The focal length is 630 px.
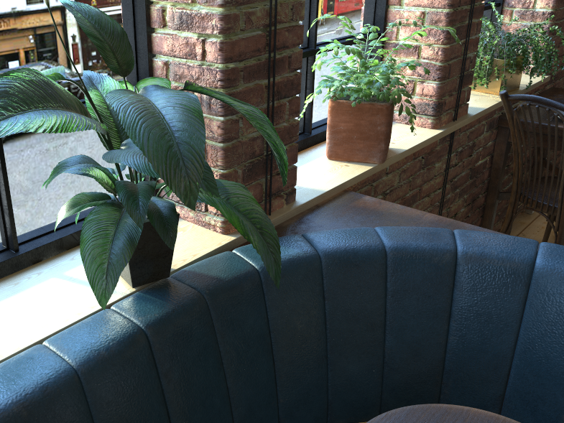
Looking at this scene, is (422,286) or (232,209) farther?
(422,286)

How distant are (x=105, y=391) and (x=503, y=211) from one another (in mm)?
2869

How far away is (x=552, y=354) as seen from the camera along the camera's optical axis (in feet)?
5.16

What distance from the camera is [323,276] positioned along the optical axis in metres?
1.58

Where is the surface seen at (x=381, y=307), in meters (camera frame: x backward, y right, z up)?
(-1.63, 0.25, -0.24)

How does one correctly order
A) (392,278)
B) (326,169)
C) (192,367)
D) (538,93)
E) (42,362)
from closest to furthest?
(42,362), (192,367), (392,278), (326,169), (538,93)

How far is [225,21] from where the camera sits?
4.68 ft

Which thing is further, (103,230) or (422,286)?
(422,286)

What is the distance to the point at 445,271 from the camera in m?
1.62

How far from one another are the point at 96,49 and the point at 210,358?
0.78 metres

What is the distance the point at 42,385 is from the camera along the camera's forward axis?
42.2 inches

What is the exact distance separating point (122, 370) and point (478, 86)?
2.44 m

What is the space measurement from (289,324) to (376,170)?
2.62 feet

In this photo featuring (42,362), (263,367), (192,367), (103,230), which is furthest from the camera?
(263,367)

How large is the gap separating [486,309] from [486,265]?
0.11 metres

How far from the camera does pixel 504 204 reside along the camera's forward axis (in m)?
3.55

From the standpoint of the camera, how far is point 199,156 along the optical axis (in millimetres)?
1036

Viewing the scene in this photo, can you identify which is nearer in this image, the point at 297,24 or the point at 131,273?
the point at 131,273

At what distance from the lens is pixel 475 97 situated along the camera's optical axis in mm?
3023

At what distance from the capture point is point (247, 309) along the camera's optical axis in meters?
1.46

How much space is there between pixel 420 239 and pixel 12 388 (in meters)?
1.04

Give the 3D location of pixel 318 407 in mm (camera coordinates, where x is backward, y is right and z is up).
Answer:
(-1635, 92, -499)

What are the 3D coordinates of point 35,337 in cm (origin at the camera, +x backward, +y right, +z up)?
(-119, -48, -25)
